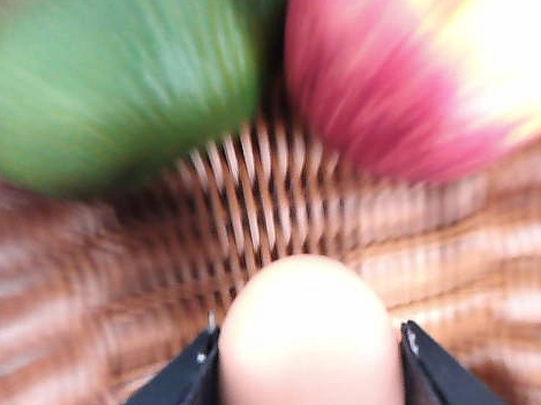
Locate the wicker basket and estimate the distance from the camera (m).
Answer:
[278, 195], 0.175 m

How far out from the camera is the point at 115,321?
0.18 meters

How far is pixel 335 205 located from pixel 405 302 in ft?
0.14

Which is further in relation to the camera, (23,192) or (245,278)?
(245,278)

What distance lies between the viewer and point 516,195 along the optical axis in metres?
0.16

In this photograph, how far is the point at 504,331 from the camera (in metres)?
0.17

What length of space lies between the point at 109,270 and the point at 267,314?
0.08 metres

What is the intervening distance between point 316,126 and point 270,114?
0.04 m

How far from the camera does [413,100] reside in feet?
0.35

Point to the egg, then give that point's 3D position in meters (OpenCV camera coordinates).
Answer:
(310, 379), at (0.008, 0.035, 0.103)

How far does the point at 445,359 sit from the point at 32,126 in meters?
0.10

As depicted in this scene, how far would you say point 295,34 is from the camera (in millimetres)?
118

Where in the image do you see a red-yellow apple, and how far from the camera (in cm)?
(461, 44), 10.3 cm

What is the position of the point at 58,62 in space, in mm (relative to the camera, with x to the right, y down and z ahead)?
(-46, -30, 119)

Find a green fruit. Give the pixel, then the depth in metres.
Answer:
(105,68), 0.120 metres

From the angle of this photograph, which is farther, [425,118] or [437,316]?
[437,316]

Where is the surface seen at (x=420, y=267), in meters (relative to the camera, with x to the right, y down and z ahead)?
(0.052, 0.022, 0.177)

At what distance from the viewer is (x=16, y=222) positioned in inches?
6.01

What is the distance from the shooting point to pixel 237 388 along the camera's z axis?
10.7cm

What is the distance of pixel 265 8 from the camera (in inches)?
5.30

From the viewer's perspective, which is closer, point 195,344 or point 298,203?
point 195,344
